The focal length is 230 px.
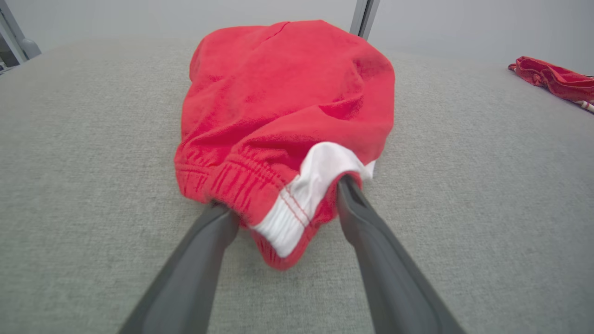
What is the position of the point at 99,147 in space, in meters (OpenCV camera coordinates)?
(-0.157, -0.011, 0.179)

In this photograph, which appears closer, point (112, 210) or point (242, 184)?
point (242, 184)

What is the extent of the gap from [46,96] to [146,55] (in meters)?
0.129

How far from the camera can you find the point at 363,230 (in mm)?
73

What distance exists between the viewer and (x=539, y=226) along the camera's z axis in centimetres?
17.6

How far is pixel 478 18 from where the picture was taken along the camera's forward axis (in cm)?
68.1

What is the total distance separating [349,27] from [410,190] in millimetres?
662

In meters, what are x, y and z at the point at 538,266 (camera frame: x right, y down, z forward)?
(0.174, 0.076, 0.154)

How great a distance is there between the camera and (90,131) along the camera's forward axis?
0.622ft

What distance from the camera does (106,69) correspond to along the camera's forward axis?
0.905 ft

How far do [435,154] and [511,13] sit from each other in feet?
2.755

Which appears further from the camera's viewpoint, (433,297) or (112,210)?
(112,210)

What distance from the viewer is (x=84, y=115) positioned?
0.204 metres

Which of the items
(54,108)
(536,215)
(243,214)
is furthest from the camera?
(54,108)

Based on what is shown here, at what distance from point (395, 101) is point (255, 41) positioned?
0.173 meters

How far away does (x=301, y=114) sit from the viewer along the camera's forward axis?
0.128 meters

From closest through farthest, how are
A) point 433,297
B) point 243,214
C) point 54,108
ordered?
1. point 433,297
2. point 243,214
3. point 54,108

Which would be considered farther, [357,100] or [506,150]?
[506,150]

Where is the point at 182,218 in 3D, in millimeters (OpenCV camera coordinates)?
(-74, 38, 148)

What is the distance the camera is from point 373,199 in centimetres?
17.7

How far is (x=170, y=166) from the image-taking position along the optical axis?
0.172m

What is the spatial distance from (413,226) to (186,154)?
0.162 meters

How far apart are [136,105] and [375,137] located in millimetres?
222
